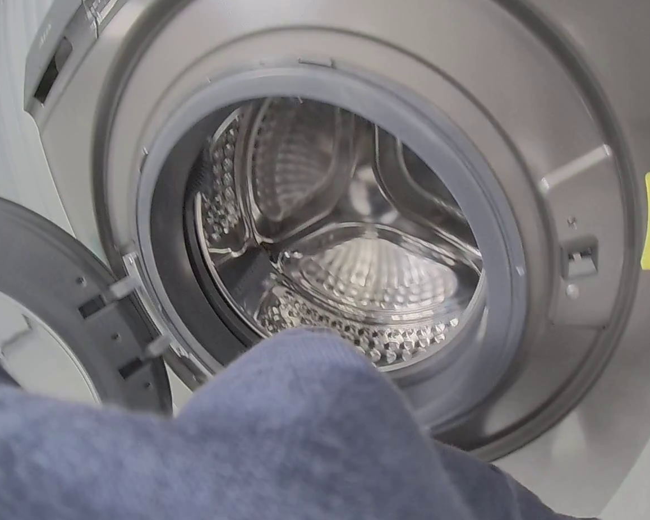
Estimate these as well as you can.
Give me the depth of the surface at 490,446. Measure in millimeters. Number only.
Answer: 210
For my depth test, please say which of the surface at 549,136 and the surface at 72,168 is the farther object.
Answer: surface at 72,168
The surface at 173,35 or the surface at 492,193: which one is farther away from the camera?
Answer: surface at 173,35
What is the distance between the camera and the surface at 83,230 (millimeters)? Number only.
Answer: 295
